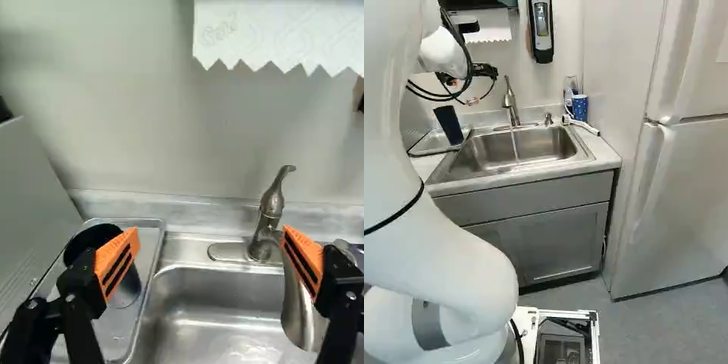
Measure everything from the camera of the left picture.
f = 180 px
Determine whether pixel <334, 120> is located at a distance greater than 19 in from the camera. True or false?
false
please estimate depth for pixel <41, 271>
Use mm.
417 mm
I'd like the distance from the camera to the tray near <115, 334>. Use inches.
13.1 in
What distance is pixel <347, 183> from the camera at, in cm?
39.0 cm
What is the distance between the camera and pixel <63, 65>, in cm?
37.9 cm
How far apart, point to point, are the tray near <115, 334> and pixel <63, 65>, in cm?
50.7 cm
